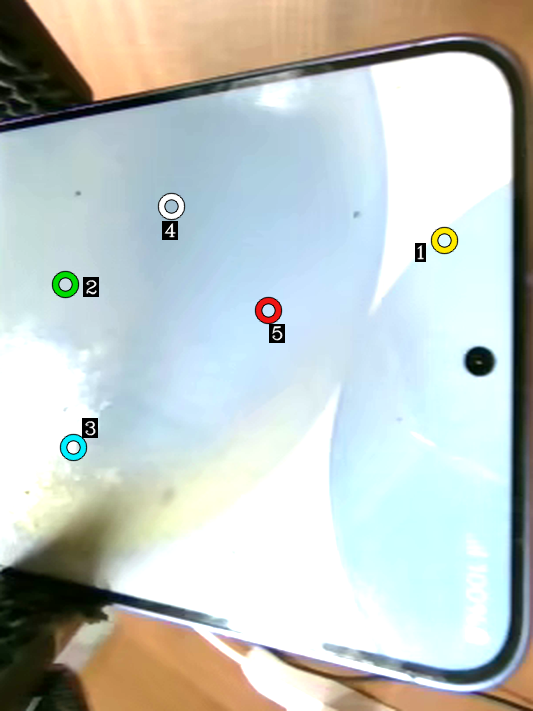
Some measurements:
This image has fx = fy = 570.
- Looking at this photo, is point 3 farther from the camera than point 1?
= Yep.
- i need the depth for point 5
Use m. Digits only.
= 0.073
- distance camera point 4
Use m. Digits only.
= 0.078
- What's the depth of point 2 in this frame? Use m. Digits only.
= 0.085
